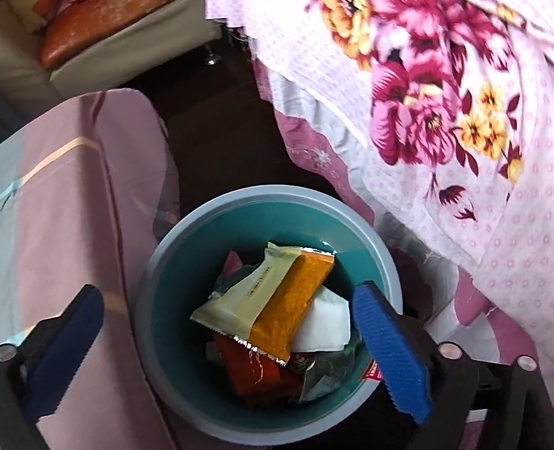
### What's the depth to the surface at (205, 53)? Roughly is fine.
112 cm.

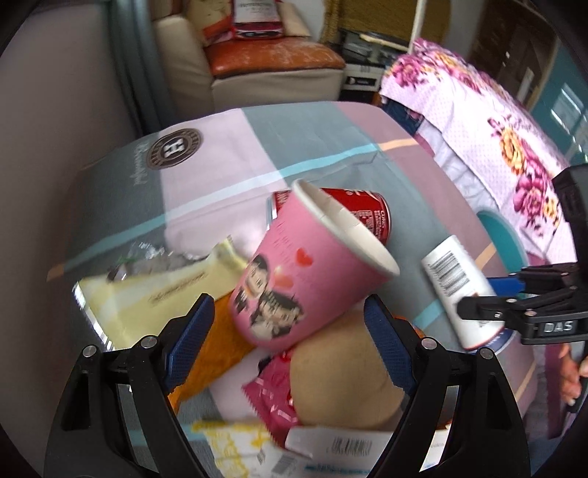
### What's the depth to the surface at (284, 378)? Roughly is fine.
12 cm.

